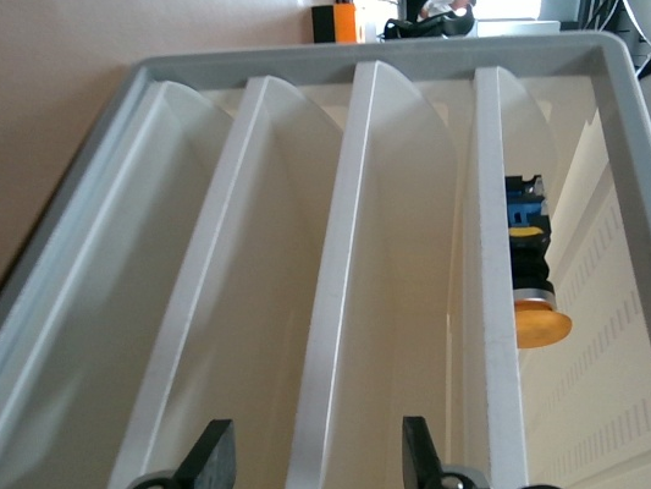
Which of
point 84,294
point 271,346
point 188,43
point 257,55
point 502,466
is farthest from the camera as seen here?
point 188,43

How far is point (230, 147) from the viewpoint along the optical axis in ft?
0.847

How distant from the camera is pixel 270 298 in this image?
301mm

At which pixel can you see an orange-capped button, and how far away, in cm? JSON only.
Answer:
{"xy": [531, 294], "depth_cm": 20.3}

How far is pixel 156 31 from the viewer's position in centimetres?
33.3

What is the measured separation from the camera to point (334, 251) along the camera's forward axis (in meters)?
0.204

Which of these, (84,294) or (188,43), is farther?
(188,43)

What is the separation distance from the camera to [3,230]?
0.730ft

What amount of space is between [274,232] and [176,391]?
13.4 cm

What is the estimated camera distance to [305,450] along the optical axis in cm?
15.8

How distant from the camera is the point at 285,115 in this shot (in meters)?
0.292

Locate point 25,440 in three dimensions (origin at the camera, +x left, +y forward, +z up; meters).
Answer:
(0.126, 0.200, -0.082)

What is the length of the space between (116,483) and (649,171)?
24.5 centimetres

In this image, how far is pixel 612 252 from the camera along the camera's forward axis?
22.8 centimetres

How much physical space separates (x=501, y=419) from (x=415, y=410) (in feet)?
0.948

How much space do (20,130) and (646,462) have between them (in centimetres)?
30.9

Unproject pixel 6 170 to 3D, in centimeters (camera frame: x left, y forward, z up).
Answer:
(14.6, 22.4, 3.4)

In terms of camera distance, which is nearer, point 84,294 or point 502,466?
point 502,466
